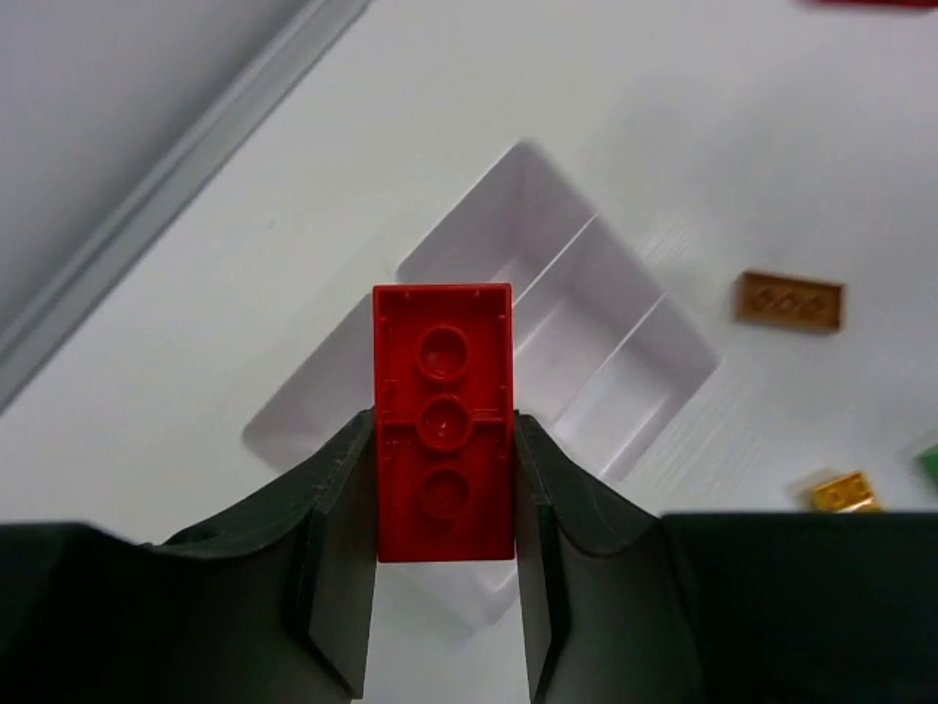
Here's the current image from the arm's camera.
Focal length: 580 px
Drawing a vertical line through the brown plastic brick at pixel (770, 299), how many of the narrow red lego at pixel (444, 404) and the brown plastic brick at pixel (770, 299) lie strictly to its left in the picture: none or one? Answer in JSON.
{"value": "one"}
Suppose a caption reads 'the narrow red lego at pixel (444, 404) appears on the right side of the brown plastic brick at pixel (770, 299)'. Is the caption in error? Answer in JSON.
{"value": "yes"}
